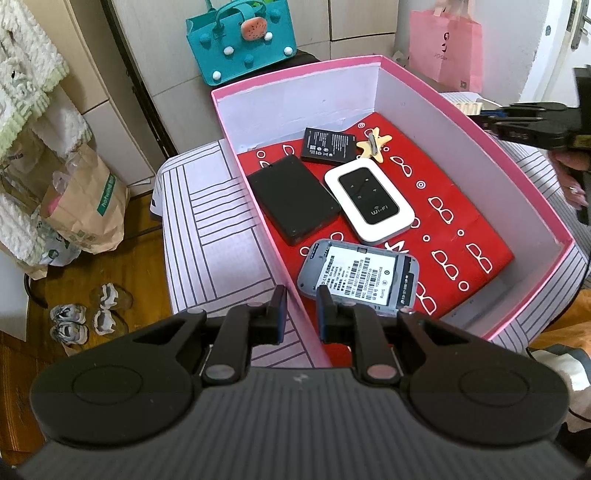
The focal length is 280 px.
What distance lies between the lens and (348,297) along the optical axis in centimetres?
22.0

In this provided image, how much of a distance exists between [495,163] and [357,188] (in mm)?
143

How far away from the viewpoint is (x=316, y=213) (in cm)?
26.3

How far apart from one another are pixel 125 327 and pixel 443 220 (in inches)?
42.58

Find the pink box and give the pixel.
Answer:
(296, 295)

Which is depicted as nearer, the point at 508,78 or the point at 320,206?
the point at 320,206

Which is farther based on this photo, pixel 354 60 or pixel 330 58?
pixel 330 58

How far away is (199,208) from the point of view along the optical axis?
308 millimetres

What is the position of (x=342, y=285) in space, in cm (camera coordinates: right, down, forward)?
(3.9, 4.8, 22.9)

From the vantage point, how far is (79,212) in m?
0.715

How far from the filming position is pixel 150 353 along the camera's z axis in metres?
0.060

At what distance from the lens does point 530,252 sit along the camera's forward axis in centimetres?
17.7

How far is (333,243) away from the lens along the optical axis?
25.4 centimetres

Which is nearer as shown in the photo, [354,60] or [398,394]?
[398,394]

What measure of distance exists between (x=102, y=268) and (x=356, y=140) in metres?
1.199

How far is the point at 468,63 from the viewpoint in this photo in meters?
0.639

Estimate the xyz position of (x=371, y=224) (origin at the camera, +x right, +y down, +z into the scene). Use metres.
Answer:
(0.070, -0.004, 0.254)

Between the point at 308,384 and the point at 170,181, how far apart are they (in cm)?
34.2
